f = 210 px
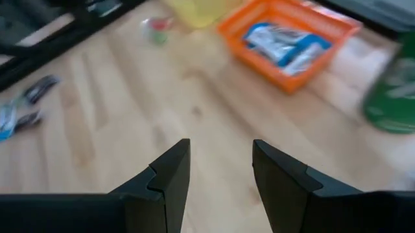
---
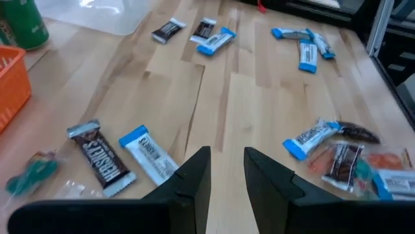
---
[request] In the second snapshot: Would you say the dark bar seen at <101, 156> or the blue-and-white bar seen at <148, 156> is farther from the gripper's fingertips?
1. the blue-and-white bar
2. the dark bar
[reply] 2
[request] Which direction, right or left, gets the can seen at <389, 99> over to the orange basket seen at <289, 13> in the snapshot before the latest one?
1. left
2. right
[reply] 1
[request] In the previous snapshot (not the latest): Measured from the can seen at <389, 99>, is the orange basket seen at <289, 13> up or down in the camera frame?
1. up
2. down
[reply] 1
